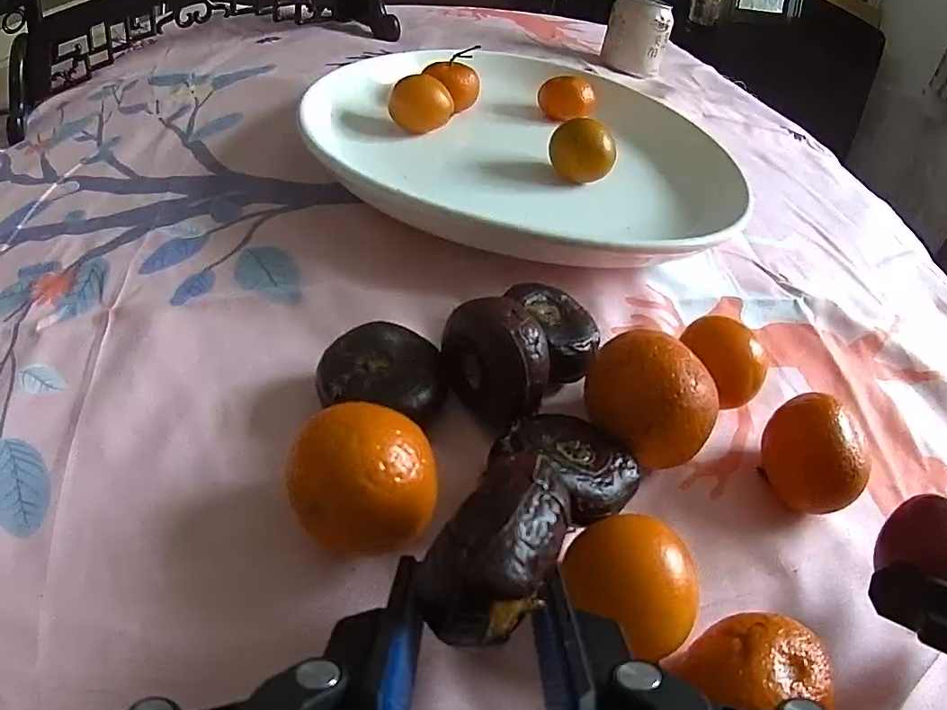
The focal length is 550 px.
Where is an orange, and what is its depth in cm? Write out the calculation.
Position in the image: (362, 486)
Opposite edges: (354, 401), (367, 553)
Size in the image = √((367 - 354)² + (553 - 401)²) = 153 px
Actual size ≈ 3.8 cm
Depth = focal length × actual size / size in the image = 550 × 3.8 / 153 = 13.7 cm
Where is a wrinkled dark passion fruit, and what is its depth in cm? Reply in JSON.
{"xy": [486, 563], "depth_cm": 9.7}
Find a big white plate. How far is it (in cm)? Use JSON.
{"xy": [477, 181], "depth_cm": 26.5}
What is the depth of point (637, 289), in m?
0.236
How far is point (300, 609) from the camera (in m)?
0.137
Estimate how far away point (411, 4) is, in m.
0.923
